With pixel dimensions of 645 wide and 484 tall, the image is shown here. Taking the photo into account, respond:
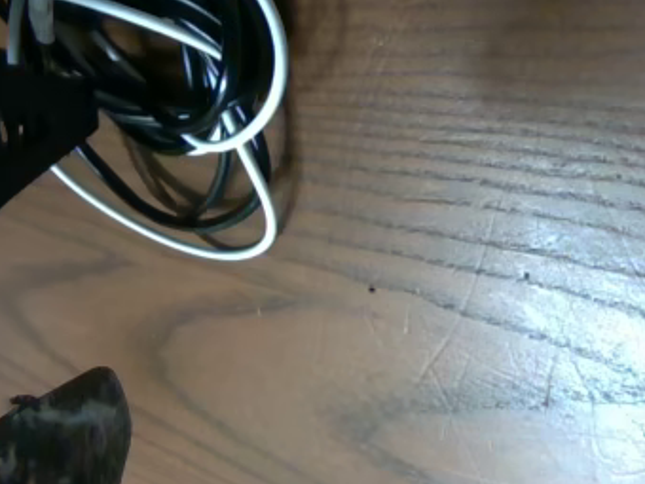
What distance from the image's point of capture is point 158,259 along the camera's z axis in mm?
228

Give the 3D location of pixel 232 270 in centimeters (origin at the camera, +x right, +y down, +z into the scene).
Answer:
(-2.8, 0.9, 20.7)

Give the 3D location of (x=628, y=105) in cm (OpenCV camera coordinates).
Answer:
(6.2, -2.8, 11.7)

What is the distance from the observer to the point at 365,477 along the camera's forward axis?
208 millimetres

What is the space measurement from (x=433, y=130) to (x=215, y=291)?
0.104 m

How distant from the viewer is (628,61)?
0.114m

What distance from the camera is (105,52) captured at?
0.564ft

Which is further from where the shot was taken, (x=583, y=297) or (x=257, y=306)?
(x=257, y=306)

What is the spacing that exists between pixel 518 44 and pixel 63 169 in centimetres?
17.3

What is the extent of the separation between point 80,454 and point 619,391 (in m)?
0.116

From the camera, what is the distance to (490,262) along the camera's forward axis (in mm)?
150

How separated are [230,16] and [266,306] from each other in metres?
0.094

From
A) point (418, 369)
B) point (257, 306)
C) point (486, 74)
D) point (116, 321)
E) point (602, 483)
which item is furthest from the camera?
point (116, 321)

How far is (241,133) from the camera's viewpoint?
16.0cm

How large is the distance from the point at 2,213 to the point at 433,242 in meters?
0.203

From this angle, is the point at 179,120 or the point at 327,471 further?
the point at 327,471

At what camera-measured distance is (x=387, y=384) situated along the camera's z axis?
0.609 ft

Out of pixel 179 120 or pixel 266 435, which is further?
pixel 266 435

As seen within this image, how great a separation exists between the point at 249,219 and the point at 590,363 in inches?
4.20

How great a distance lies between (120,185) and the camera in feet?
0.701

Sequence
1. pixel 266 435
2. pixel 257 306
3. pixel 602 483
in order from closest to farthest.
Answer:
pixel 602 483, pixel 257 306, pixel 266 435

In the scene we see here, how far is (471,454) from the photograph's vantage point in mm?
177

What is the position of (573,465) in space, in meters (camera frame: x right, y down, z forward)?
(0.066, 0.059, 0.158)
